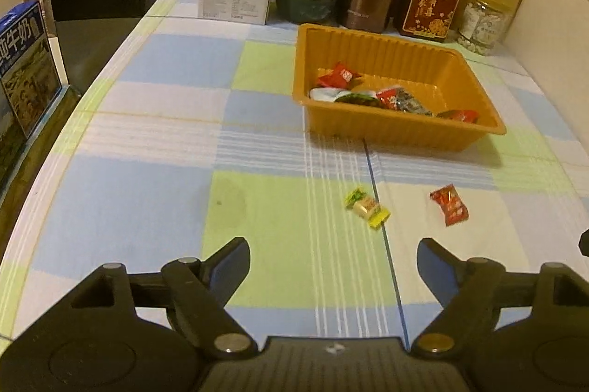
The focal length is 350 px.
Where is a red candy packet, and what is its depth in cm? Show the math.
Location: (453, 208)
Endpoints: (440, 188), (459, 222)
Size in pixels = √((459 − 440)² + (222 − 188)²) = 39 px
Physical size ≈ 4.4 cm
Distance = focal length × physical size ÷ size in pixels = 350 × 4.4 ÷ 39 = 39.5 cm
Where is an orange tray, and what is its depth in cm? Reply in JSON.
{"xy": [437, 75], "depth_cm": 55.6}
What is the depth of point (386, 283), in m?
0.305
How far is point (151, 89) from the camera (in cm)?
41.8
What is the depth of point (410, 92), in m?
0.541
